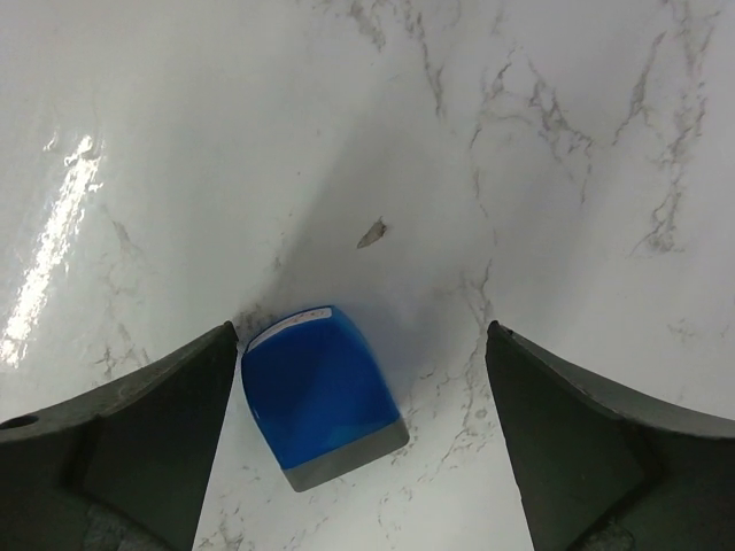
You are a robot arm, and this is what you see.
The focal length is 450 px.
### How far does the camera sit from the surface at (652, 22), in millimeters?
~146 millimeters

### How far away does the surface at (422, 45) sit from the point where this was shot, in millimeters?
~140 millimeters

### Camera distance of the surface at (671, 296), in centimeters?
~17.0 centimeters

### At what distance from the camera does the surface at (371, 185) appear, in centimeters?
~14.8 centimeters

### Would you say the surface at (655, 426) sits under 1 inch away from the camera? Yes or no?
no

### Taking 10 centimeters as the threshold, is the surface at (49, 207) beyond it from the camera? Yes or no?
yes

